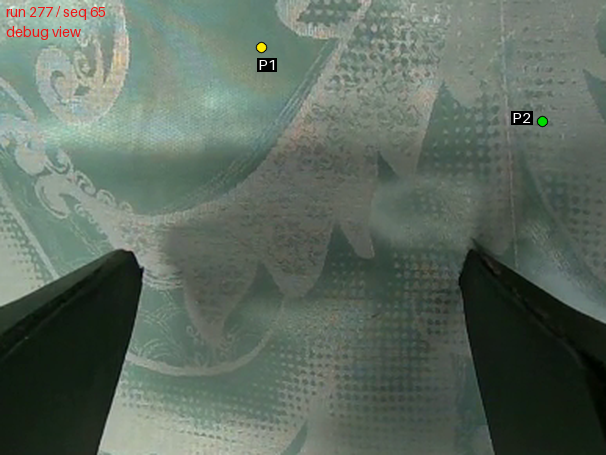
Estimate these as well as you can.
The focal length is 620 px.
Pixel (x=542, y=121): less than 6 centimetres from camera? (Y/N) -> N
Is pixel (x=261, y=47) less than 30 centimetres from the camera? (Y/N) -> Y
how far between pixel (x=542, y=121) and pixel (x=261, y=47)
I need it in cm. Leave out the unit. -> 6
